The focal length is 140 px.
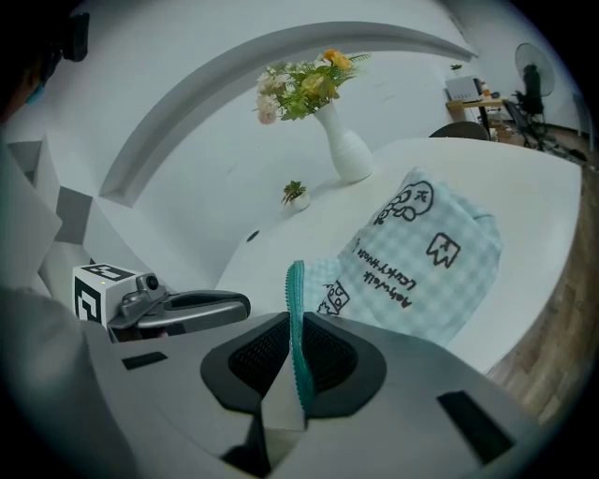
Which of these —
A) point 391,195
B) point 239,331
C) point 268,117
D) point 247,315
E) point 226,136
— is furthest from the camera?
point 226,136

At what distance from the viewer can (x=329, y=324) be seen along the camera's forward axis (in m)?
0.082

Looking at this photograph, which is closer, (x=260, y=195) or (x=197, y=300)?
(x=197, y=300)

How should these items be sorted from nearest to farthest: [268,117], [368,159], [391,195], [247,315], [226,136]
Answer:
[247,315] → [391,195] → [268,117] → [368,159] → [226,136]

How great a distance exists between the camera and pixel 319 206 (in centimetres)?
35.8

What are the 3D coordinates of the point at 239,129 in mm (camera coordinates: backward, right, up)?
(-514, -261, 515)

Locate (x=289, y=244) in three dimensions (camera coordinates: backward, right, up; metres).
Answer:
(-0.294, -0.015, -0.004)

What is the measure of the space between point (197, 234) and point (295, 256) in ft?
2.232

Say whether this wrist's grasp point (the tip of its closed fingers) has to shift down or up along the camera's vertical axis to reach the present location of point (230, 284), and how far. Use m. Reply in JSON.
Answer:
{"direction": "down", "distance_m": 0.051}

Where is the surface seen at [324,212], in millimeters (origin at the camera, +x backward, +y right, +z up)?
(-312, 63, 68)

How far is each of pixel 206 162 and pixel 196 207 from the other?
225 millimetres

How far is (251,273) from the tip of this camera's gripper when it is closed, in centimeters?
21.5

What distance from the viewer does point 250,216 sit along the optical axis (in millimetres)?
692

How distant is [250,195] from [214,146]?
0.292 meters

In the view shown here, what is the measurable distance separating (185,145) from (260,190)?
43.2 centimetres

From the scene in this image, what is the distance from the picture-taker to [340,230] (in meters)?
0.223

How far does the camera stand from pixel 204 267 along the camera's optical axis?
0.749 meters

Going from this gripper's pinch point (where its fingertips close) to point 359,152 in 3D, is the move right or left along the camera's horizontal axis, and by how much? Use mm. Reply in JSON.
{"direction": "right", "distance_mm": 158}

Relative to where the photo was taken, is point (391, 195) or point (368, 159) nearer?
point (391, 195)

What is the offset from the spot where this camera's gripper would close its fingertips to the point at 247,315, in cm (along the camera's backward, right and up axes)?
(-1.8, -4.1, -1.8)

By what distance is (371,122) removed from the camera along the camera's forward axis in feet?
1.996

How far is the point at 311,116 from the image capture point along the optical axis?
547 millimetres

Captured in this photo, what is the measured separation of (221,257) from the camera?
2.457 feet

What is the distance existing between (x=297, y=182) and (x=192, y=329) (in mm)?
405

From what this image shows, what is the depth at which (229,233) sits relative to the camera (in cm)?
70.3

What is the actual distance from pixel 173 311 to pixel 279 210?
538 mm

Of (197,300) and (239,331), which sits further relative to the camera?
(197,300)
